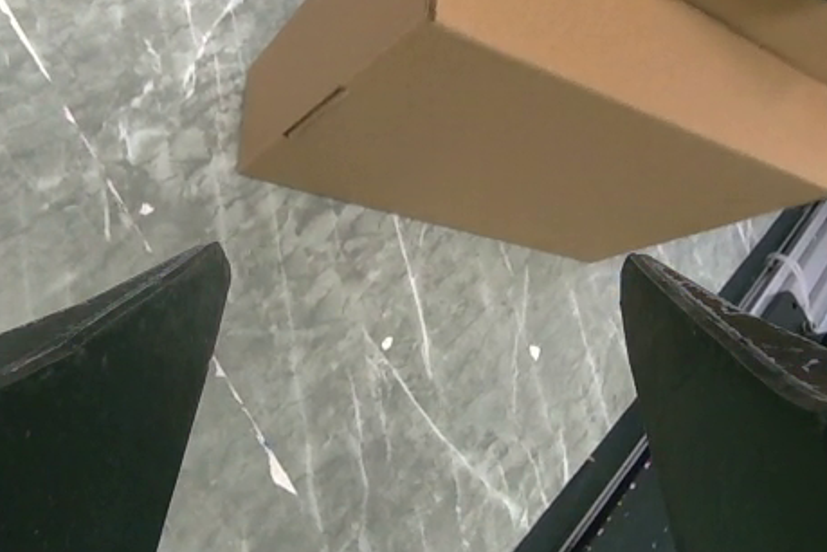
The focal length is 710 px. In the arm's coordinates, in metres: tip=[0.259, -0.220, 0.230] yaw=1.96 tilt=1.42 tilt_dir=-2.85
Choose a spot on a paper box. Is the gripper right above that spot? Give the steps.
Paper box: at (505, 73)
Spot straight below the gripper: (155, 417)
Gap right in the picture ≈ 0.057 m
Gap up in the picture ≈ 0.101 m
Picture right, in the arm's axes = (cos(yaw), sin(yaw)) = (cos(1.96), sin(1.96)) = (-0.379, 0.925)
Picture up, in the arm's axes = (-sin(yaw), cos(yaw)) = (-0.925, -0.379)
Move = gap right · picture right + gap up · picture up = 0.057 · (-0.379, 0.925) + 0.101 · (-0.925, -0.379) = (-0.115, 0.014) m
New position = tip + move = (0.259, -0.220) + (-0.115, 0.014) = (0.144, -0.206) m
Length of the move = √((-0.115)² + 0.014²) = 0.116 m
Lined up (within 0.02 m)? 0.116 ≥ 0.02, so no
